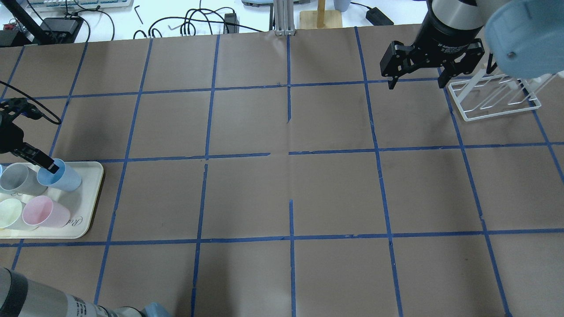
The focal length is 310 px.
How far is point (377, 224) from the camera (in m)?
0.791
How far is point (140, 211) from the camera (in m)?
0.835
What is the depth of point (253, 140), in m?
0.906
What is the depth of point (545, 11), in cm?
24.9
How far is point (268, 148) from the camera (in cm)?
89.8
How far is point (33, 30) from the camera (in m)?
1.186
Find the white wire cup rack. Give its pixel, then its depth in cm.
(478, 98), 91.9 cm
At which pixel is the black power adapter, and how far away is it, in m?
(374, 15), 1.162 m
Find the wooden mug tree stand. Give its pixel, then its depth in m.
(322, 18), 1.149 m
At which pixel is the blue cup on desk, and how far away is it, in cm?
(342, 5), 117.7 cm
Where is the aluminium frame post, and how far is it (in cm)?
(283, 9), 97.2 cm
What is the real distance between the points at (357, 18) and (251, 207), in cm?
84.7
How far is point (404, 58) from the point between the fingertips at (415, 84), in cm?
7.7
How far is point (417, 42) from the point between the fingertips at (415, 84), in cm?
12.4
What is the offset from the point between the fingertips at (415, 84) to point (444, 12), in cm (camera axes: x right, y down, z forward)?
-4.2, -4.8, -18.3
